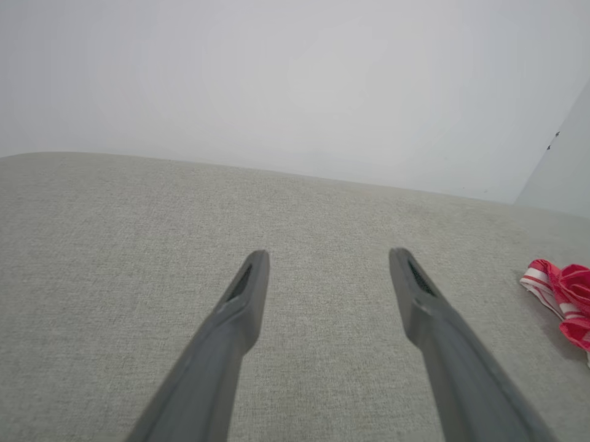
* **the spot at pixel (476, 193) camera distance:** 0.743 m
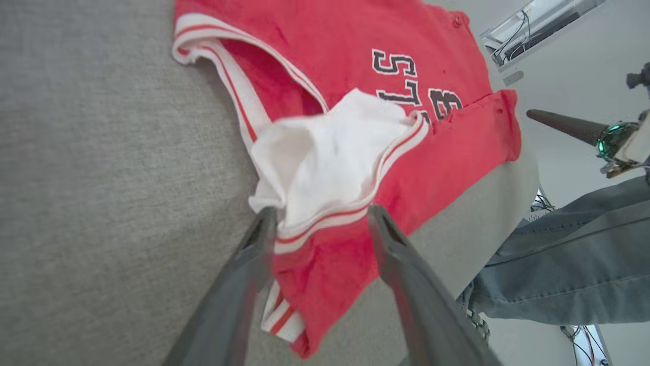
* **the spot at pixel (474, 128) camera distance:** 0.296 m
